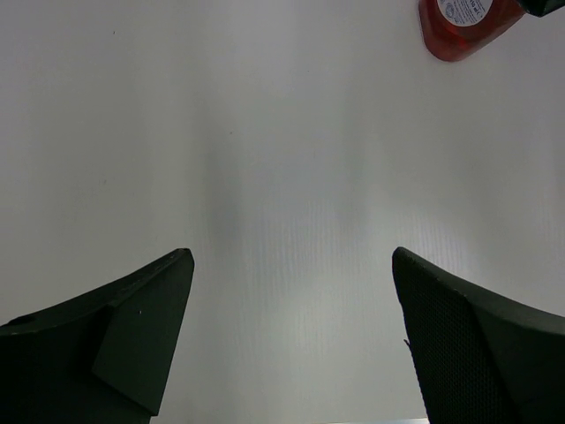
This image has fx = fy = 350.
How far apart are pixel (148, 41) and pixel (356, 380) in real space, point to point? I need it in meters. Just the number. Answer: 0.397
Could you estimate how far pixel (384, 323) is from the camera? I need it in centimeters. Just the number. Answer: 34.1
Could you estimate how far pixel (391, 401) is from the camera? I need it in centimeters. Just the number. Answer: 34.2
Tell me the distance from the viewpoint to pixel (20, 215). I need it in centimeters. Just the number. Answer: 34.7
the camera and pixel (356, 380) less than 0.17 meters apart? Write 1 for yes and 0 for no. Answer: 0
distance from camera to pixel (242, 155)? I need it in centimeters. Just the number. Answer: 34.1
